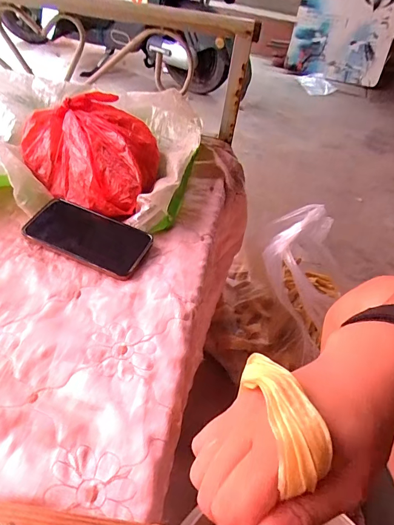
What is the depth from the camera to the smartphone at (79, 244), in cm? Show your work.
Edge pixels: (34, 214), (142, 260)
True size across the line of sight ≈ 15.7 cm
Size in the image = sqrt((142 - 34)^2 + (260 - 214)^2) = 117 px
Focal length ≈ 370 px
Depth = focal length * true size / size in the image = 370 * 15.7 / 117 = 49.6 cm
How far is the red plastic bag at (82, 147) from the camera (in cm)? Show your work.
Edge pixels: (21, 154), (159, 154)
True size across the line of sight ≈ 21.6 cm
Size in the image = 159 - 21 = 138 px
Depth = focal length * true size / size in the image = 370 * 21.6 / 138 = 57.9 cm
